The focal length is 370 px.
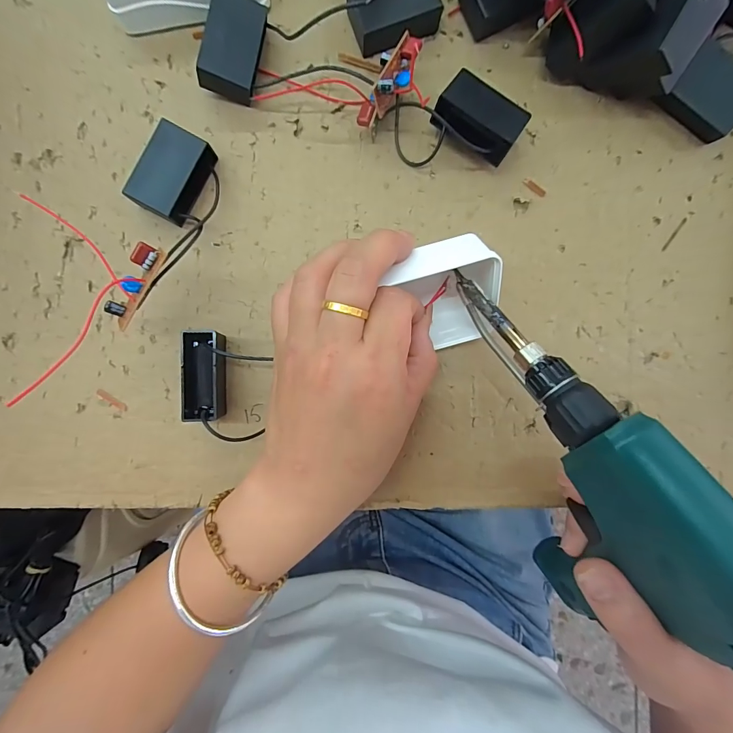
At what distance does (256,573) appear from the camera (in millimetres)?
173

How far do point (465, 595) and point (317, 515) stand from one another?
0.734 feet

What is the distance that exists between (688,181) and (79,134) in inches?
14.43

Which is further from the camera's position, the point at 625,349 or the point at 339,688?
the point at 625,349

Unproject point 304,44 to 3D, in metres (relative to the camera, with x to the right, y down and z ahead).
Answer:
(-0.037, -0.193, 0.222)

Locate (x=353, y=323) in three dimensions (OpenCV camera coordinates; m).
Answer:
(-0.005, -0.017, 0.149)

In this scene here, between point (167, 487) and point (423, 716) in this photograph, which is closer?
point (423, 716)

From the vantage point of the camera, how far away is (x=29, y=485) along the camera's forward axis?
0.22 meters

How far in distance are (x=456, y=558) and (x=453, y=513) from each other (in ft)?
0.13

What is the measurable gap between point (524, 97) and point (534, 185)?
54 millimetres

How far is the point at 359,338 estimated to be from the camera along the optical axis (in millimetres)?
150

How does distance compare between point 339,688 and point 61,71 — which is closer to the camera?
point 339,688

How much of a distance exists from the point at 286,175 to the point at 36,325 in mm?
173

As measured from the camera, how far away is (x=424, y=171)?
0.22 metres

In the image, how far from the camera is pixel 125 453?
0.22 meters

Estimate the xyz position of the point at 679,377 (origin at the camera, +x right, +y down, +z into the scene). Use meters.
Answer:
(0.188, 0.006, 0.223)

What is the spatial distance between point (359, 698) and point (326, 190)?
272mm

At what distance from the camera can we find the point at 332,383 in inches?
5.80

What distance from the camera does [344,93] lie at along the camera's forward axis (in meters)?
0.22

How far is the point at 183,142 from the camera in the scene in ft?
0.67

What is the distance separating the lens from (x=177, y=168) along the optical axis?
0.20 m
